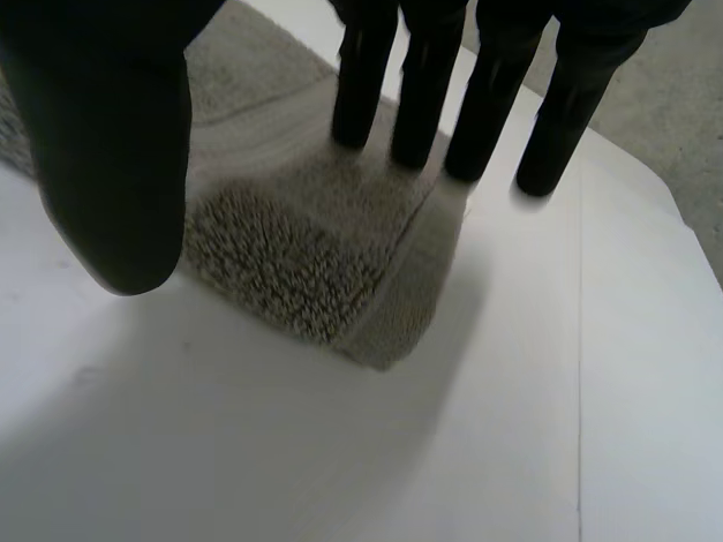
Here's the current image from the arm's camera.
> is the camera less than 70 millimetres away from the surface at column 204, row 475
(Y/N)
N.
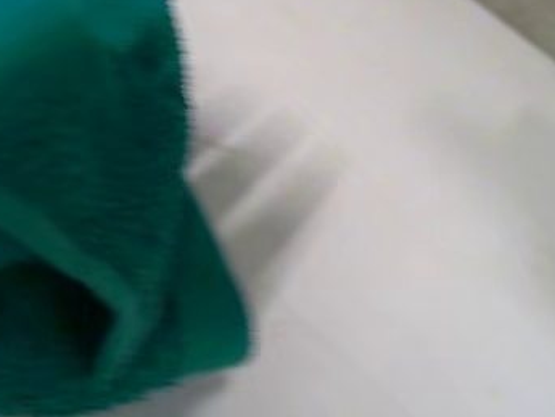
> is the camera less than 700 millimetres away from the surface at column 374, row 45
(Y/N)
Y.
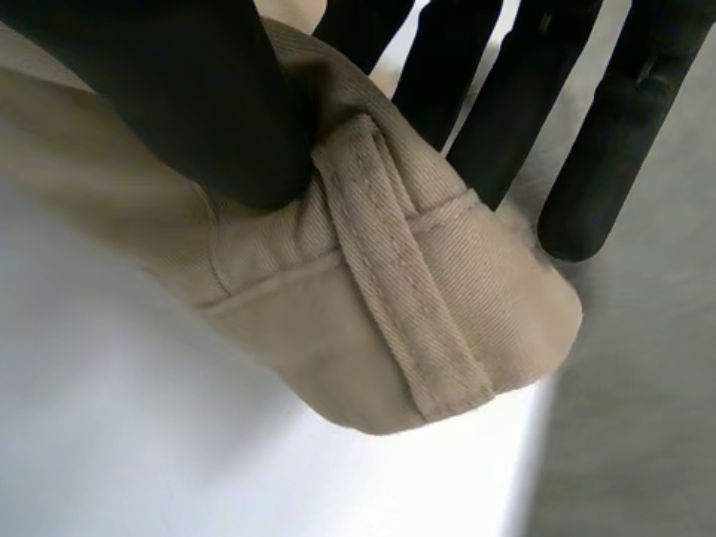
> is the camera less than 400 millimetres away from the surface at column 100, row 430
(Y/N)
Y.
